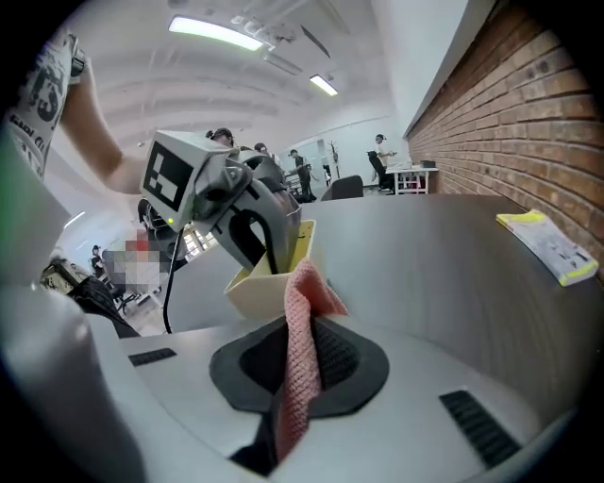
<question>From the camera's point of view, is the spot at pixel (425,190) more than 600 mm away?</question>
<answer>Yes.</answer>
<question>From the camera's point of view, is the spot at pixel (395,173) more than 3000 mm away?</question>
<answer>No.</answer>
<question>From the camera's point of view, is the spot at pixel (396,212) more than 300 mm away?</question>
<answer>Yes.</answer>
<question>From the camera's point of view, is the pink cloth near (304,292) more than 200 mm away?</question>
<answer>No.</answer>
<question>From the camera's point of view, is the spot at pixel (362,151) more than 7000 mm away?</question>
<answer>No.</answer>
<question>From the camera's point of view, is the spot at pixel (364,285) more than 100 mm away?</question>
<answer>Yes.</answer>
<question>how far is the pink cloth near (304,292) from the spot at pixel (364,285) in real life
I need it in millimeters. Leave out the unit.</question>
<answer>142</answer>
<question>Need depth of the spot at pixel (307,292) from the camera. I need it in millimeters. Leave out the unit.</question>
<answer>101</answer>
